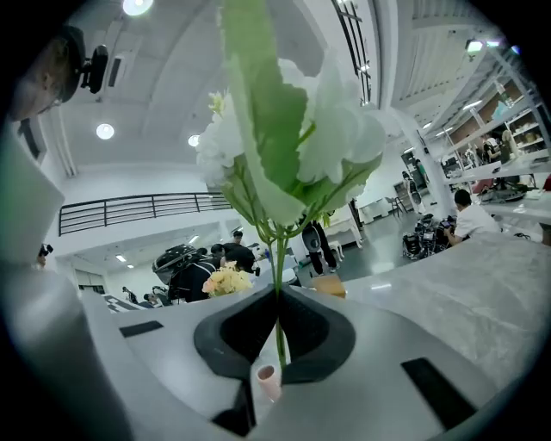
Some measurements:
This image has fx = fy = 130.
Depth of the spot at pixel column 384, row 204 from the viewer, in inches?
148.3 in.
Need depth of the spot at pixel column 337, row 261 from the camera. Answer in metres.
It's 2.510 m away.
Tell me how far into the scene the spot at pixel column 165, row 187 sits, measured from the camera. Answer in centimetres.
I'd estimate 350.9 cm.
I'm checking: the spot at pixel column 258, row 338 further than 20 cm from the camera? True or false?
False
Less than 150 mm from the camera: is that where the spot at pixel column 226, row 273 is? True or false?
False
